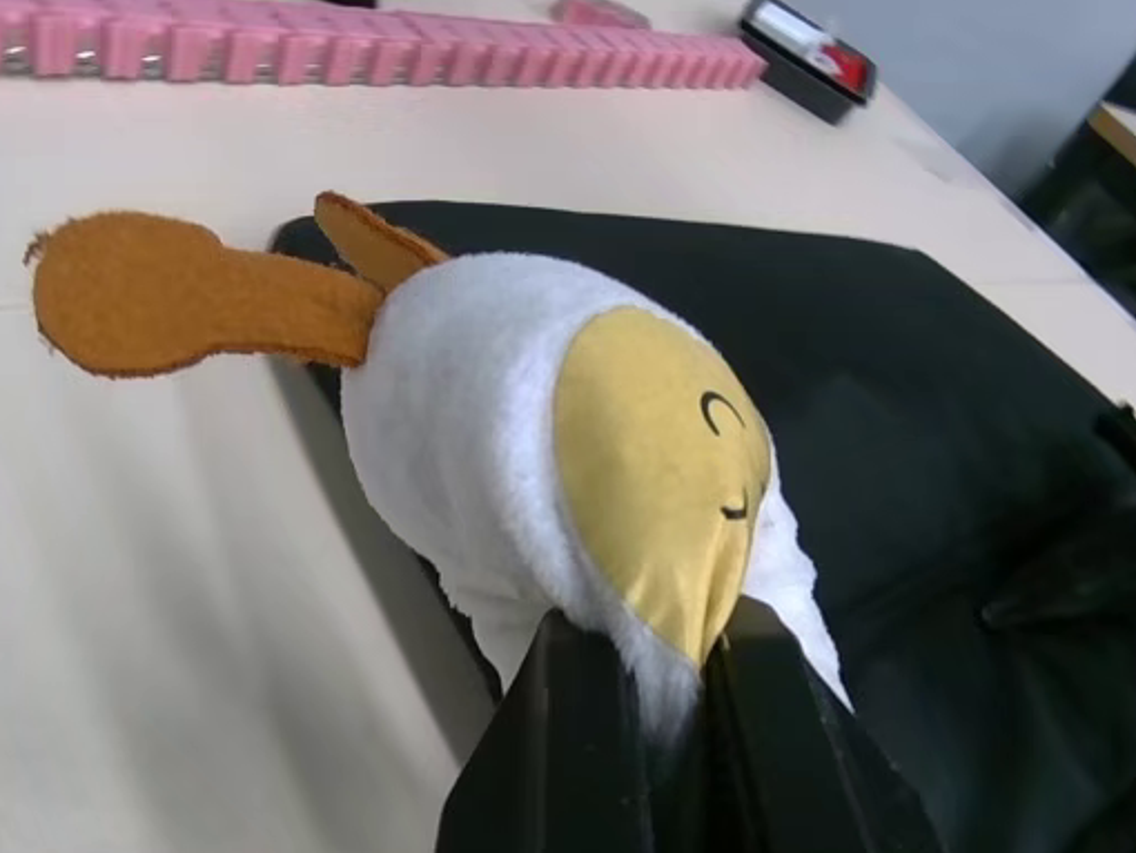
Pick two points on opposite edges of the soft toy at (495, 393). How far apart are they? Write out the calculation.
Actual size ~ 3.5 cm
Opposite edges: (394, 529), (590, 269)
Apparent size = sqrt((590 - 394)**2 + (529 - 269)**2) = 326 px
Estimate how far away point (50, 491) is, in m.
0.205
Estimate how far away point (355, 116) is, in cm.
39.4
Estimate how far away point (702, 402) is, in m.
0.085
